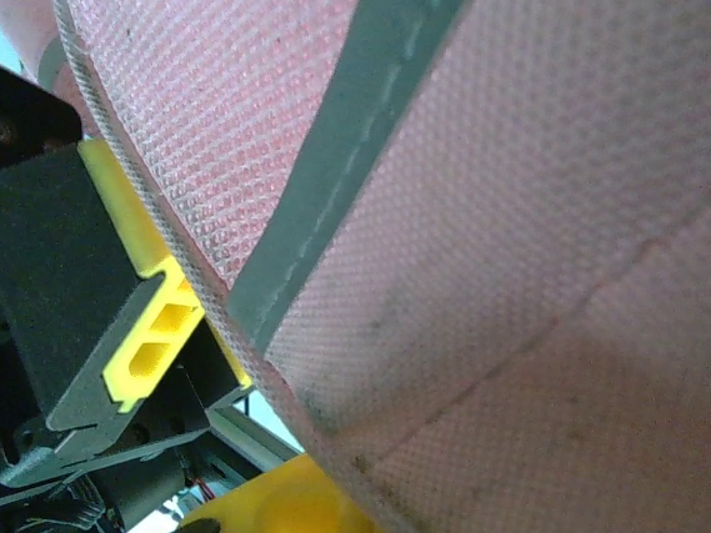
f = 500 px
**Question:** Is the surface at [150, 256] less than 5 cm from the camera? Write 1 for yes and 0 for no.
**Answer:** 0

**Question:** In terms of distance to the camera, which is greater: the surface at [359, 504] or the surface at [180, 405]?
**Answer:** surface at [180, 405]

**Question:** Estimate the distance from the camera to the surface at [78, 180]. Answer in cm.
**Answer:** 10.3

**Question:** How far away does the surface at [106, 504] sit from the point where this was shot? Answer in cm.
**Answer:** 30.4

